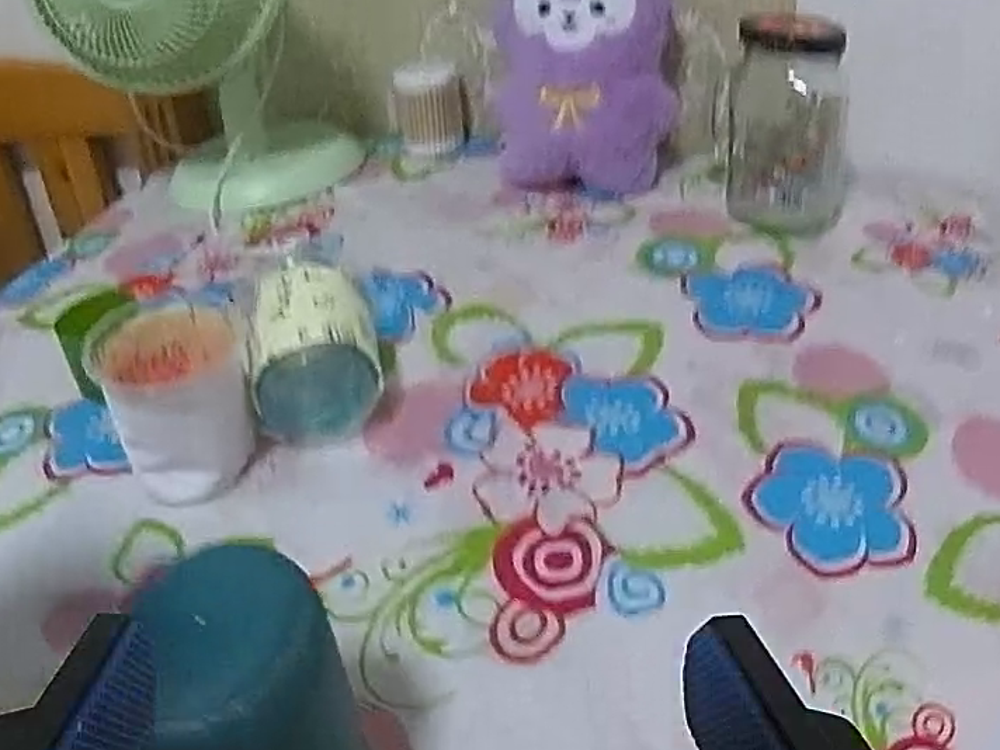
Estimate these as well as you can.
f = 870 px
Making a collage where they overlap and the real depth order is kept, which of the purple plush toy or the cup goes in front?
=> the cup
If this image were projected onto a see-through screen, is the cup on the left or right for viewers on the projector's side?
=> left
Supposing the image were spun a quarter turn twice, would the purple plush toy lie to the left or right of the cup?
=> left
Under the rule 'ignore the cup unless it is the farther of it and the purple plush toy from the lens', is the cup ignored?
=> yes
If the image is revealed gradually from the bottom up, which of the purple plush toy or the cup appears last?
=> the purple plush toy
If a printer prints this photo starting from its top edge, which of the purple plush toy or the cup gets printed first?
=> the purple plush toy
